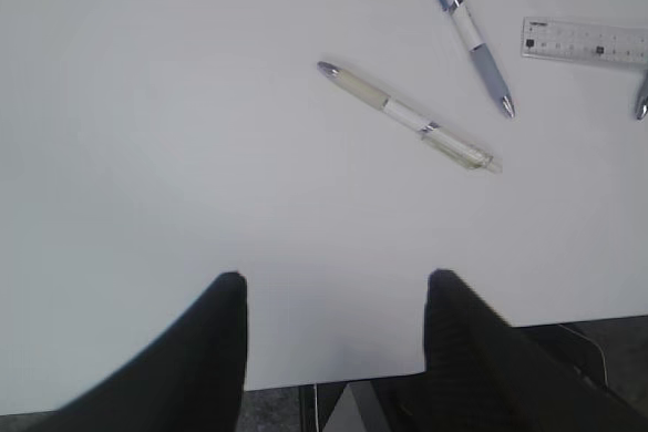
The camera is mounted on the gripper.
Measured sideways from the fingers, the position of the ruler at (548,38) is 15.7 centimetres right.
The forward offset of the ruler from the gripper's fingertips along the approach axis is 30.5 centimetres.
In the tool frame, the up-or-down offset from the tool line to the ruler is 1.7 centimetres up.
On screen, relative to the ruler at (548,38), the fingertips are lower.
